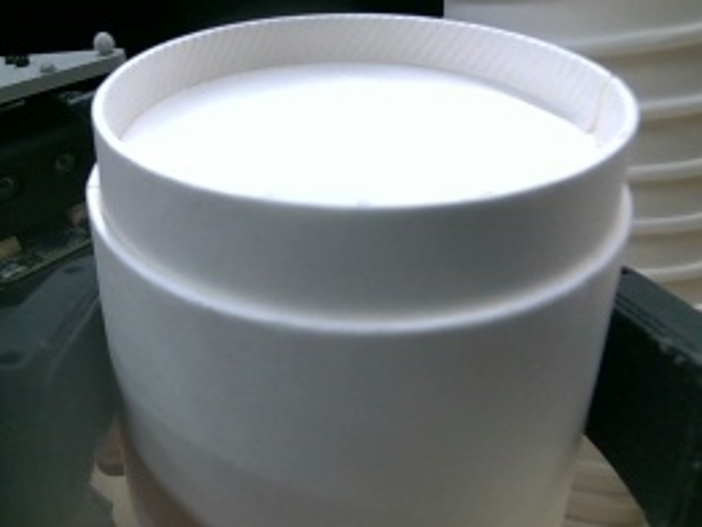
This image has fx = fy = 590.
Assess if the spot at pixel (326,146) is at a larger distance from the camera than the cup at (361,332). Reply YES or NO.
YES
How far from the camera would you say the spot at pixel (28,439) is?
0.064 m
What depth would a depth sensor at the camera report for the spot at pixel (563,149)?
0.076 m
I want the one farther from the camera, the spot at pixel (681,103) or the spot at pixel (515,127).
the spot at pixel (681,103)
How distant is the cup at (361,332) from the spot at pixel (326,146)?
0.031 m
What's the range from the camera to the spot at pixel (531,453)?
0.071 m
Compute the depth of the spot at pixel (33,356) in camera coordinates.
0.064 m
